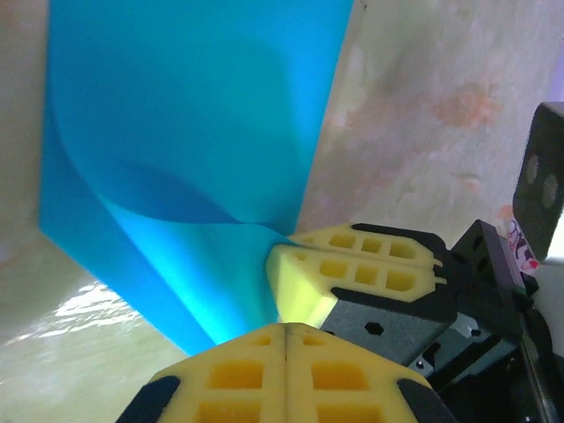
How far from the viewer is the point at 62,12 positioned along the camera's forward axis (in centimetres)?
7.9

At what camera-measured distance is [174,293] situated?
0.120 meters

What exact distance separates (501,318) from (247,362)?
0.088 meters

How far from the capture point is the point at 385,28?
0.175m

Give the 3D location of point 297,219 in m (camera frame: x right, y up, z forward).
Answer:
(0.007, -0.003, 0.160)

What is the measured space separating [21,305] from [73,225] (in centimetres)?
2.3

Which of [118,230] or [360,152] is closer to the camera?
[118,230]

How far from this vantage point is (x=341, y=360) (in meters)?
0.071

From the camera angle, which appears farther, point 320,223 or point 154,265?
point 320,223

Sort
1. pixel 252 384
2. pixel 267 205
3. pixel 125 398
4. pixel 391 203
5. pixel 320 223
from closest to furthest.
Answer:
1. pixel 252 384
2. pixel 125 398
3. pixel 267 205
4. pixel 320 223
5. pixel 391 203

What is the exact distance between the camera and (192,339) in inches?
5.10

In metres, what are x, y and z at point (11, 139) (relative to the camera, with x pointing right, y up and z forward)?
(-0.062, 0.016, 0.078)

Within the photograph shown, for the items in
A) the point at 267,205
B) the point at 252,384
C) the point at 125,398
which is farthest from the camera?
the point at 267,205

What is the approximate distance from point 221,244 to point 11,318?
0.208 ft

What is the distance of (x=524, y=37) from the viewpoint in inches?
14.33

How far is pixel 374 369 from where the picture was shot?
67 millimetres

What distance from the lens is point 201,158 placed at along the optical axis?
11.5cm

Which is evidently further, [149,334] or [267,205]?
[267,205]

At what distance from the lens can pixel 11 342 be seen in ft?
0.289

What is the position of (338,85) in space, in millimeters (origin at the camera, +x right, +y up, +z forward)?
(26, 58, 159)

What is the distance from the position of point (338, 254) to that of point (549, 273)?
8.1 centimetres

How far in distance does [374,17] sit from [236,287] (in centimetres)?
14.2
